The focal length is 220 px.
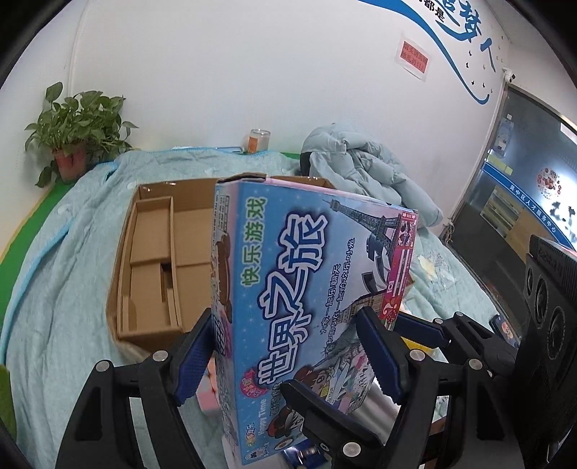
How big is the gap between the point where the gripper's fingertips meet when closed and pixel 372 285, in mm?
55

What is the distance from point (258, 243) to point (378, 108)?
129.6cm

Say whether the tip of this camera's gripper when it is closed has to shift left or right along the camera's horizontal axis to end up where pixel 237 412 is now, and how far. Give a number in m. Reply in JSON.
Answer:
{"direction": "left", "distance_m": 0.029}

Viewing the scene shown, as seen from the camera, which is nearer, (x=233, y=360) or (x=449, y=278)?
(x=233, y=360)

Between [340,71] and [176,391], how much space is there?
1195 millimetres

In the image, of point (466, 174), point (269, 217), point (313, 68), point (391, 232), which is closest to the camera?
point (269, 217)

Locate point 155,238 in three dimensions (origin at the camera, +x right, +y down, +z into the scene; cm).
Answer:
(-23.7, -2.1, 34.6)

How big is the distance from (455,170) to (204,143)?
2.13m

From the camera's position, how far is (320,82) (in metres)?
0.81

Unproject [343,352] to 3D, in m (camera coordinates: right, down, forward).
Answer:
(0.036, 0.066, 0.131)

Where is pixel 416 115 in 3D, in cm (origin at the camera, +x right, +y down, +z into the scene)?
(82.9, -87.4, 106.2)

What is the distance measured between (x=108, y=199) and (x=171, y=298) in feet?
1.55

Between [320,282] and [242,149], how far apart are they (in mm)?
964

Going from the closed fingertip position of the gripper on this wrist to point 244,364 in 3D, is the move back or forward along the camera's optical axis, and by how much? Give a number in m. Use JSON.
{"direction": "back", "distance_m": 0.036}

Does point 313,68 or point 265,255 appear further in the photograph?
point 313,68

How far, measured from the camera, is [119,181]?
0.54 meters

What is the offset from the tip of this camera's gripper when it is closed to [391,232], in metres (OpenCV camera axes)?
(0.069, -0.046, 0.005)

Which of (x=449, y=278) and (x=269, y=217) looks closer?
(x=269, y=217)

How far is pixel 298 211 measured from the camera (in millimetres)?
91

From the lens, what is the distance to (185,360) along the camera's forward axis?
0.08 meters

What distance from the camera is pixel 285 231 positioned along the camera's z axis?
0.09 m

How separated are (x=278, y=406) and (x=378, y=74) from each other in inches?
52.57

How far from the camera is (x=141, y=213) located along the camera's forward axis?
381mm

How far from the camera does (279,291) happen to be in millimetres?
95

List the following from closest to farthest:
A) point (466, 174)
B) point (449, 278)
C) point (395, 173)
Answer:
point (449, 278) → point (395, 173) → point (466, 174)

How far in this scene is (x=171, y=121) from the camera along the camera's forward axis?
0.72m

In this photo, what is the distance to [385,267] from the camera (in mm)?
139
